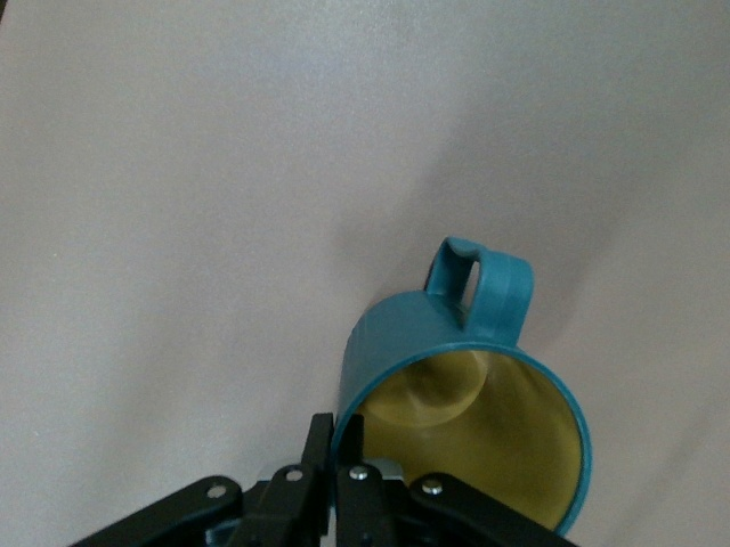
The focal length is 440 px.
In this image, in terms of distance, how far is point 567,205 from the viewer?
21.5 cm

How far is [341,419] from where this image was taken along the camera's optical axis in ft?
0.418

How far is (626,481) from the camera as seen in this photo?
0.249 m

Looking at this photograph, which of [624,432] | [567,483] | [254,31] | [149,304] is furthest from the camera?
[624,432]

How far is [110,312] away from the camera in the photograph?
0.220 metres

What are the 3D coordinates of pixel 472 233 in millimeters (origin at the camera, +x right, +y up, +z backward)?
(52, 21, -217)

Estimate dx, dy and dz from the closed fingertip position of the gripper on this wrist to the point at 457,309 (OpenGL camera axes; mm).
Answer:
(47, 46, -11)

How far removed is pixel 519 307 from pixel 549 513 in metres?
0.072

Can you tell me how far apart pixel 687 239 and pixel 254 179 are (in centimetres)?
21.6

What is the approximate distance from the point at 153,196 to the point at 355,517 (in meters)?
0.177

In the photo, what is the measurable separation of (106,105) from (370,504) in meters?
0.202

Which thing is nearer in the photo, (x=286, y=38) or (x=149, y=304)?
(x=286, y=38)

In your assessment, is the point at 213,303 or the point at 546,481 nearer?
the point at 546,481

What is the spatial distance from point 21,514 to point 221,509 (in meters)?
0.225

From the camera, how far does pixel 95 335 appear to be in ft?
0.731

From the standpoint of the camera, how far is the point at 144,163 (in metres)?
0.205

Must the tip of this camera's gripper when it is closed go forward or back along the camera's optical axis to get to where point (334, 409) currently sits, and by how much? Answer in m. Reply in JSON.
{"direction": "forward", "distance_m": 0.069}

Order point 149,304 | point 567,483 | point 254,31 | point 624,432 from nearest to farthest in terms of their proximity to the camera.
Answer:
point 567,483 → point 254,31 → point 149,304 → point 624,432

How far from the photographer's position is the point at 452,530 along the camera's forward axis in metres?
0.098

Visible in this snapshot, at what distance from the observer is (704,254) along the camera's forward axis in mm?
221

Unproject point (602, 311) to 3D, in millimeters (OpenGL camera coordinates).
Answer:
(122, -19, -227)

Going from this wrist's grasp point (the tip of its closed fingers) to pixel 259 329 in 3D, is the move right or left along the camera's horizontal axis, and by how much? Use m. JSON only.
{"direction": "left", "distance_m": 0.044}

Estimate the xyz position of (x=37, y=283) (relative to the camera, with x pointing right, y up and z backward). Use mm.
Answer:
(-163, -4, -216)

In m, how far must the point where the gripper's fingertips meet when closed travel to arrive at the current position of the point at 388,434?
0.040

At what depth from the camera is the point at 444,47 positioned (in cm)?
19.8

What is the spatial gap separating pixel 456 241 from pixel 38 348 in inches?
8.51
